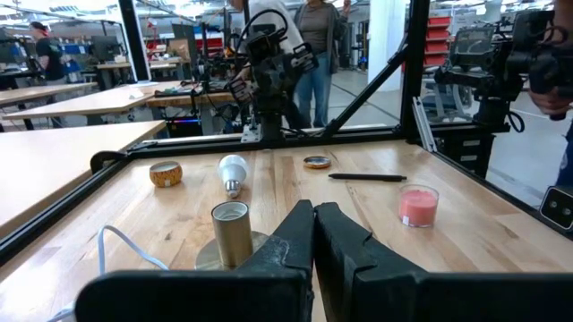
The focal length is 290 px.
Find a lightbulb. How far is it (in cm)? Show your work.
Position in the image: (234, 166)
Edges: (224, 187), (239, 155)
Span in pixels = √((239 − 224)² + (187 − 155)²) = 35 px
Actual span ≈ 6.7 cm
Depth = focal length × actual span / span in pixels = 290 × 6.7 / 35 = 55.5 cm
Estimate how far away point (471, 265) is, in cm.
32.6
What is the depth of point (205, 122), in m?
2.278
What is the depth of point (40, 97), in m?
2.586
